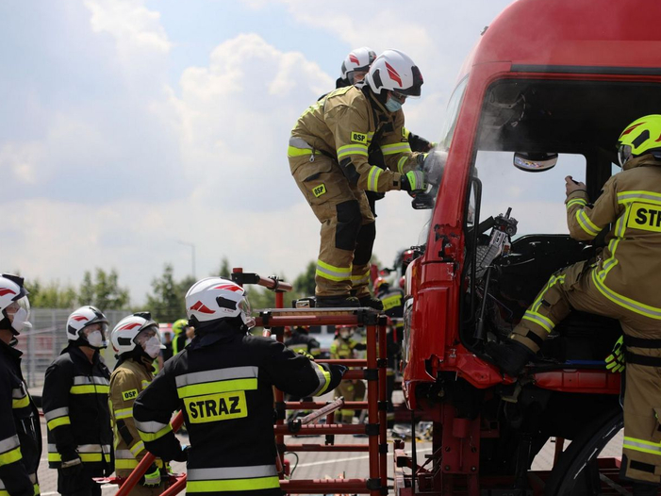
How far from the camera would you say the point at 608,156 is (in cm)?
493

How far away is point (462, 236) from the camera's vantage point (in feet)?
13.1

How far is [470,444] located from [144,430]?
1.76 m

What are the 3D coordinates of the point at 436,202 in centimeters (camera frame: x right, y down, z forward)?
(57, -25, 408)

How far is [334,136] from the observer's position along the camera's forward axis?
5243 millimetres

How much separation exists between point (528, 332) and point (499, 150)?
1086 millimetres

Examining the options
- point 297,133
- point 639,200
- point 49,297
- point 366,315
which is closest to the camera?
point 639,200

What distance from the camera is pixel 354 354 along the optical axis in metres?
12.5

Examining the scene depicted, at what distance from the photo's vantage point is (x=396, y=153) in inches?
215

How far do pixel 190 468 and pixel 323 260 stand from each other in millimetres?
1789

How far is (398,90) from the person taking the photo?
5.03 m

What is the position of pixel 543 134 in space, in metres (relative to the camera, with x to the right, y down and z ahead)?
(1.35, -0.72, 4.78)

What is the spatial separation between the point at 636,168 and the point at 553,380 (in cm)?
117

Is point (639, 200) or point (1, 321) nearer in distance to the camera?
point (639, 200)

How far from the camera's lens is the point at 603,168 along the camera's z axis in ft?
16.2

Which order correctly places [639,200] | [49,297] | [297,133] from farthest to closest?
[49,297] → [297,133] → [639,200]

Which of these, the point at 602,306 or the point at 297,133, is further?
the point at 297,133

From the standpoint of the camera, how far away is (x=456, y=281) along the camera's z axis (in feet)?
12.9

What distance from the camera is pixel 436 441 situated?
4.93 metres

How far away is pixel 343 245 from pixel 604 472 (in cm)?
230

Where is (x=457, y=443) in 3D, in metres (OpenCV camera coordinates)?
(0.70, 1.08, 4.17)

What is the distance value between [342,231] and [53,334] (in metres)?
17.6

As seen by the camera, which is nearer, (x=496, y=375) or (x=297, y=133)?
(x=496, y=375)
